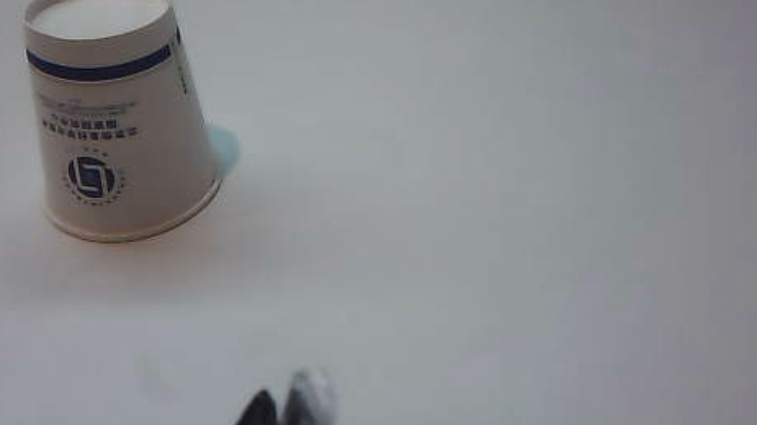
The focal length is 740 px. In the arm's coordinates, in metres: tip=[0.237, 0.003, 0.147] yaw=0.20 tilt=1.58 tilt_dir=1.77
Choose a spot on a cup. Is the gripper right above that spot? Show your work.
Cup: pixel (118, 113)
Where the gripper would land: below the picture
Offset right in the picture ≈ -0.082 m
Offset up in the picture ≈ 0.173 m
Picture right, in the arm's axes = (cos(yaw), sin(yaw)) = (cos(0.20), sin(0.20)) = (0.980, 0.199)
Picture up, in the arm's axes = (-sin(yaw), cos(yaw)) = (-0.199, 0.980)
Move = offset right × picture right + offset up × picture up = -0.082 × (0.980, 0.199) + 0.173 × (-0.199, 0.980) = (-0.115, 0.153) m
Target = tip + move = (0.237, 0.003) + (-0.115, 0.153) = (0.122, 0.156) m
Distance to move = √((-0.115)² + 0.153²) = 0.191 m
Lined up (within 0.02 m)? 0.191 ≥ 0.02, so no
